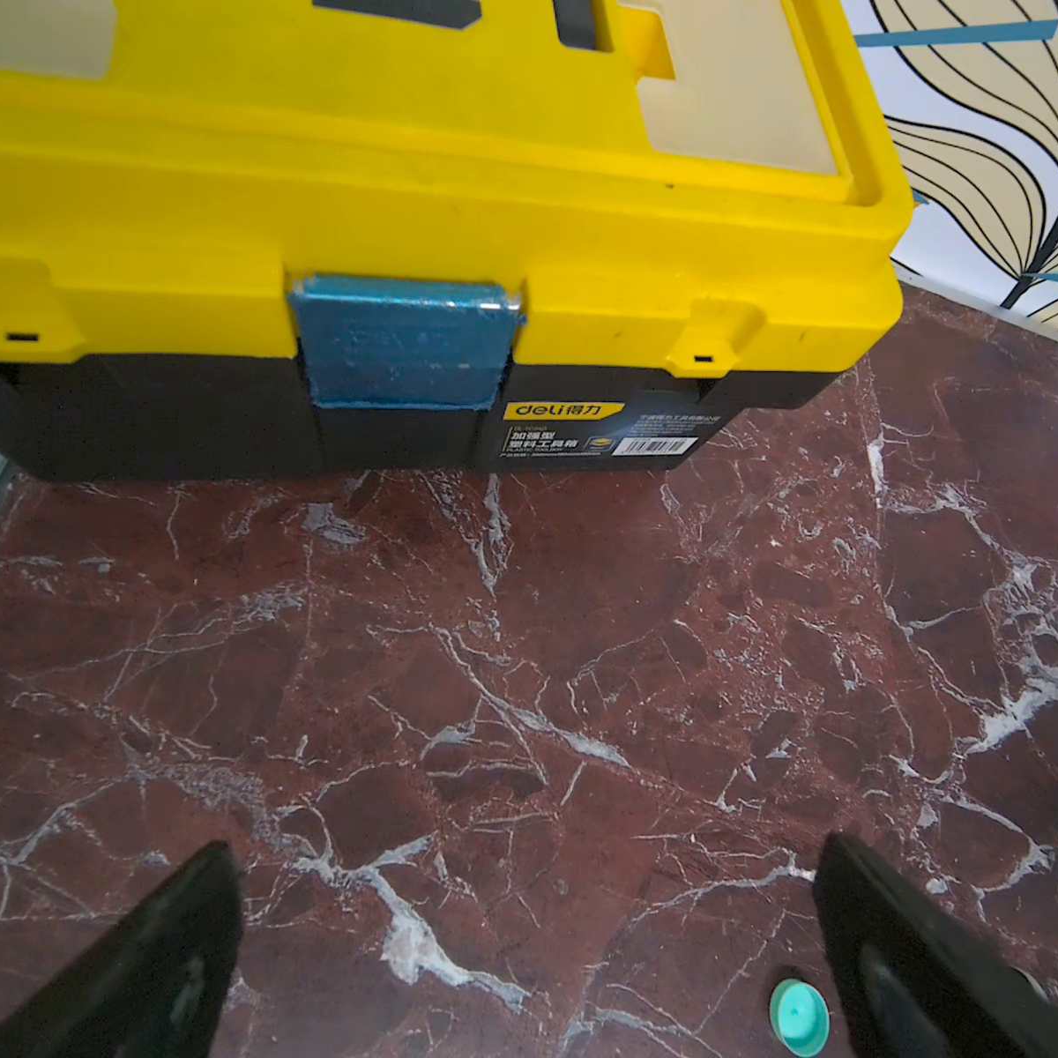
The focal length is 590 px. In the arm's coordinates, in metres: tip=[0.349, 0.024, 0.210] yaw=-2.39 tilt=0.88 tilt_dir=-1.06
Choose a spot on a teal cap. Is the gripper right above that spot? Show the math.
Teal cap: at (799, 1011)
Going straight down, the gripper lands at: (415, 808)
Offset right in the picture ≈ 0.182 m
Offset up in the picture ≈ -0.085 m
Picture right, in the arm's axes = (cos(yaw), sin(yaw)) = (cos(-2.39), sin(-2.39)) = (-0.731, -0.683)
Picture up, in the arm's axes = (-sin(yaw), cos(yaw)) = (0.683, -0.731)
Move = offset right × picture right + offset up × picture up = 0.182 × (-0.731, -0.683) + (-0.085) × (0.683, -0.731) = (-0.191, -0.062) m
Goal = tip + move = (0.349, 0.024) + (-0.191, -0.062) = (0.158, -0.038) m
Length of the move = √((-0.191)² + (-0.062)²) = 0.201 m
Lined up (within 0.02 m)? 0.201 ≥ 0.02, so no
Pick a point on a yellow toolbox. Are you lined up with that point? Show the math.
Yellow toolbox: at (199, 236)
Going straight down, the gripper lands at: (415, 808)
Offset right in the picture ≈ -0.079 m
Offset up in the picture ≈ 0.134 m
Picture right, in the arm's axes = (cos(yaw), sin(yaw)) = (cos(-2.39), sin(-2.39)) = (-0.731, -0.683)
Picture up, in the arm's axes = (-sin(yaw), cos(yaw)) = (0.683, -0.731)
Move = offset right × picture right + offset up × picture up = -0.079 × (-0.731, -0.683) + 0.134 × (0.683, -0.731) = (0.149, -0.044) m
Goal = tip + move = (0.349, 0.024) + (0.149, -0.044) = (0.498, -0.020) m
Length of the move = √(0.149² + (-0.044)²) = 0.155 m
Lined up (within 0.02 m)? 0.155 ≥ 0.02, so no
